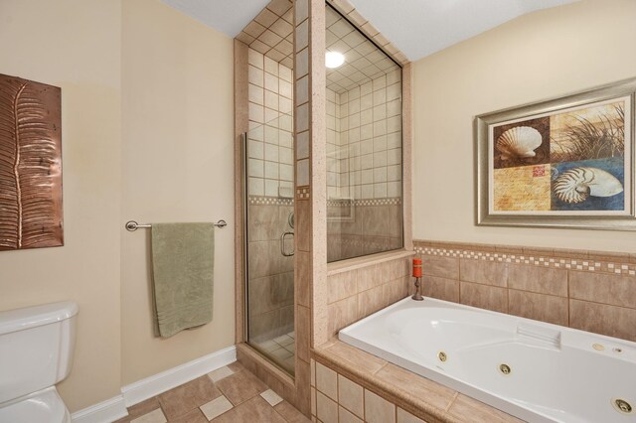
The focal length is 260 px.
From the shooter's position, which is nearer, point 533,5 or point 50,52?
point 50,52

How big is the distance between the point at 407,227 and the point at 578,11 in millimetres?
1693

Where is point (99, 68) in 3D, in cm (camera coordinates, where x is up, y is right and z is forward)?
(76, -115, 139)

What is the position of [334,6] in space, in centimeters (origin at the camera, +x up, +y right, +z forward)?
(137, 11, 175)

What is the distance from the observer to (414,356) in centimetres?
122

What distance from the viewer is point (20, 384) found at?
1.06 metres

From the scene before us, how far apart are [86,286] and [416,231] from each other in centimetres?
225

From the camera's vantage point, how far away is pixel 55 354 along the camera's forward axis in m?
1.15

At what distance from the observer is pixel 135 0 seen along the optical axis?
5.27ft

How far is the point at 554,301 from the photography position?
1612mm

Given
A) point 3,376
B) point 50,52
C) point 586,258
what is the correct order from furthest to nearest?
1. point 586,258
2. point 50,52
3. point 3,376

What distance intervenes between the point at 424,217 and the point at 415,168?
0.44 m

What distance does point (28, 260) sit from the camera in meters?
1.21

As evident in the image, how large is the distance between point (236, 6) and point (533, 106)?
2049 millimetres

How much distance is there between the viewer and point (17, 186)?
117 centimetres

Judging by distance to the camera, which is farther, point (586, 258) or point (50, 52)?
point (586, 258)

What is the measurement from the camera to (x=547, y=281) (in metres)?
1.64

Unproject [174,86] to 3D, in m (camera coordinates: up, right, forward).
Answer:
(0.84, -0.96, 1.76)

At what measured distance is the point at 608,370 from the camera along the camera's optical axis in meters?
1.21

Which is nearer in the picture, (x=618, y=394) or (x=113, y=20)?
(x=618, y=394)

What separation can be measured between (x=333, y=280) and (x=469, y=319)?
971 mm

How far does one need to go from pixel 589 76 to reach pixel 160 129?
2613 mm

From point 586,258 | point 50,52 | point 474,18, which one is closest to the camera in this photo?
point 50,52
